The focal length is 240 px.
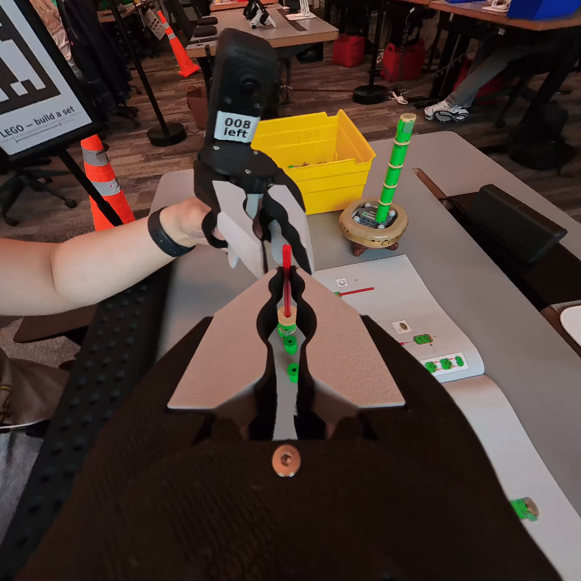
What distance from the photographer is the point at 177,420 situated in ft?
0.202

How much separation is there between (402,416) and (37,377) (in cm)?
46.7

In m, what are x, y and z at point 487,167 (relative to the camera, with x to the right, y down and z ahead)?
(0.421, -0.263, 0.522)

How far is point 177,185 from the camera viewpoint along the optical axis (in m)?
0.580

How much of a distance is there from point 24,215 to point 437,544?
2.768 meters

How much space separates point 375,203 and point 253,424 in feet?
1.193

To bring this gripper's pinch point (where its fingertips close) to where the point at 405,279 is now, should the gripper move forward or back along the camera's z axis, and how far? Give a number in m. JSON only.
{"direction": "forward", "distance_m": 0.209}

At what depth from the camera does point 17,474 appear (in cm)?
25.6

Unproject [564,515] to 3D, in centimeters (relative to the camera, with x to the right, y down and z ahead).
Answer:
(22.9, 18.8, 20.4)

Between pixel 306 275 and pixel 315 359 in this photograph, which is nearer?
pixel 315 359

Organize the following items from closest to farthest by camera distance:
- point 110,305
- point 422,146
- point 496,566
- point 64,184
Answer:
point 496,566 → point 110,305 → point 422,146 → point 64,184

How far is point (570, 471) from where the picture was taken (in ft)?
0.721

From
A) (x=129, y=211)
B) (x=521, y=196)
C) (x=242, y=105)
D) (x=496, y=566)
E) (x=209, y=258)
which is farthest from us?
(x=129, y=211)

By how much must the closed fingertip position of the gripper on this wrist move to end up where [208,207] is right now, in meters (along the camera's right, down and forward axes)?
(-0.088, -0.077, 0.113)

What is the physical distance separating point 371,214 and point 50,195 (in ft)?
8.862

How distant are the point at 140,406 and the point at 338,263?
0.355 metres

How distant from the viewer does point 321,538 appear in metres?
0.040

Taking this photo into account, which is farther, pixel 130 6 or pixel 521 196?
pixel 130 6

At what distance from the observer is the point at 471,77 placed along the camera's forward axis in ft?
6.592

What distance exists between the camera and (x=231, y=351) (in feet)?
0.263

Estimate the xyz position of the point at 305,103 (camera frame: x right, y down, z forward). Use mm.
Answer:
(177, -2158, 2816)

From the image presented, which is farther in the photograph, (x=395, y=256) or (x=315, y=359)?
(x=395, y=256)

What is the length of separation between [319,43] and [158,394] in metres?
1.884

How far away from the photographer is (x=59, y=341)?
118.5 centimetres

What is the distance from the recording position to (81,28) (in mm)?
2121

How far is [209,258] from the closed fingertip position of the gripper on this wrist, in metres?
0.307

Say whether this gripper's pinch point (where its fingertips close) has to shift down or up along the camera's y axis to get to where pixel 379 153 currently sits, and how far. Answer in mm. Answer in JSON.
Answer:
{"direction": "up", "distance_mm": 319}
